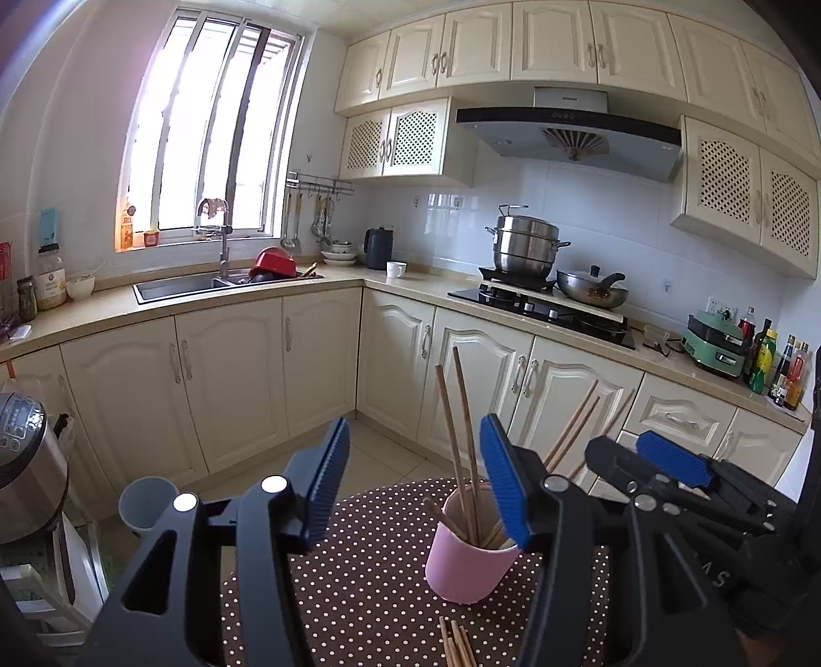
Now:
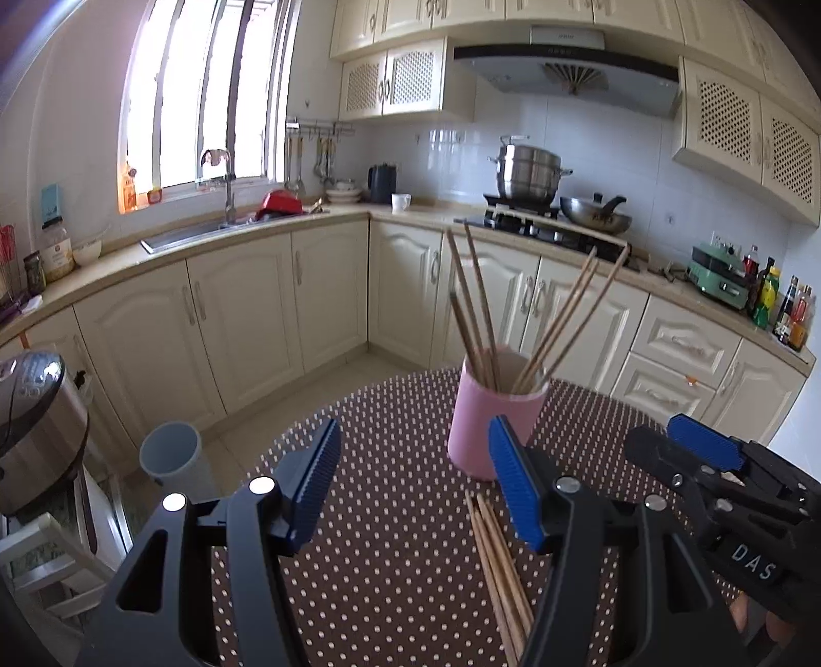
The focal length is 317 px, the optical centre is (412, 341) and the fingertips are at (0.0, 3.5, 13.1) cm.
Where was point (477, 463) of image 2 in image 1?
[453, 590]
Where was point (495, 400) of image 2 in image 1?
[470, 553]
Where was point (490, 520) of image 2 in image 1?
[463, 644]
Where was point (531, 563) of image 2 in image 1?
out of view
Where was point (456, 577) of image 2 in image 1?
out of view
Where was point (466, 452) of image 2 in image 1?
[443, 581]
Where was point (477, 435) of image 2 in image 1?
[454, 568]
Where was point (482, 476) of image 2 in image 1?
[458, 601]
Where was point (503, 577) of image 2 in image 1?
out of view
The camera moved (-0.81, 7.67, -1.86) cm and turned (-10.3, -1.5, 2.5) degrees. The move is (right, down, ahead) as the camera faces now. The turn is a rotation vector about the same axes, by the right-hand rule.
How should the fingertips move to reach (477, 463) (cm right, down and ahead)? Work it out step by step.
Match in image 1: (453, 590)
Lens distortion: too large to triangulate
Depth by eye ≈ 28.8 cm
Right of the camera ≈ 6.3 cm
Down from the camera ≈ 11.9 cm
Offset = (right, down, depth) - fingertips = (6.3, 11.9, 28.8) - (0.0, 3.5, 13.1) = (6.3, 8.4, 15.7) cm
Between the fingers? no
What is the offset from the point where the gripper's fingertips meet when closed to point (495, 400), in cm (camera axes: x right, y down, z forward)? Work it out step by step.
Match in image 1: (470, 553)
Lens distortion: too large to triangulate
Depth by eye ≈ 24.8 cm
Right of the camera ≈ 6.8 cm
Down from the camera ≈ 4.8 cm
Offset = (right, down, depth) - fingertips = (6.8, 4.8, 24.8) - (0.0, 3.5, 13.1) = (6.8, 1.3, 11.7) cm
Between the fingers? no
